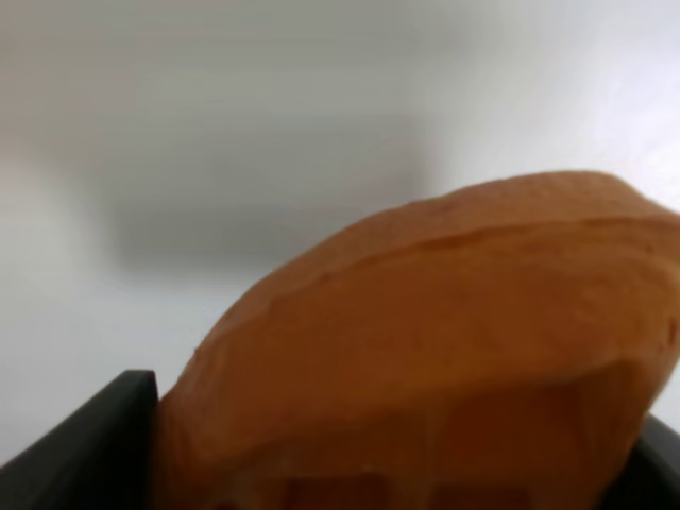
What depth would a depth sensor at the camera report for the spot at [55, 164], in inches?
approx. 6.4 inches

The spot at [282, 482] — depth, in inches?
approx. 3.3 inches

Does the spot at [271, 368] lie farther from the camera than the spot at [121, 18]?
no

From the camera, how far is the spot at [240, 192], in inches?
approx. 6.4 inches

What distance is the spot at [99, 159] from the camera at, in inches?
approx. 6.3 inches

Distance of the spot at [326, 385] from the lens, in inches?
approx. 3.1 inches

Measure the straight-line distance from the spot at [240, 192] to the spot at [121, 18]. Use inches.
approx. 1.8 inches

